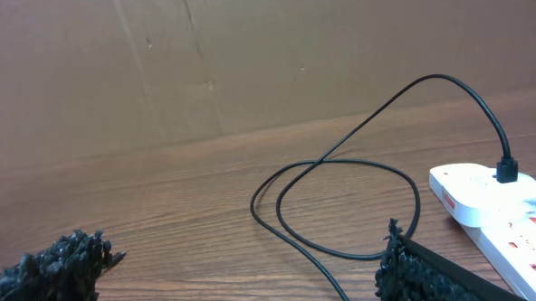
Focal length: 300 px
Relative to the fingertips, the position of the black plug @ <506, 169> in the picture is higher.
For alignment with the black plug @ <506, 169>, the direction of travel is right.
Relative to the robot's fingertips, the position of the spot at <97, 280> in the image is lower.
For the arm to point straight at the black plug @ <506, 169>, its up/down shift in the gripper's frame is 0.06 m down.
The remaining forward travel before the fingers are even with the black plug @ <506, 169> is 0.15 m.
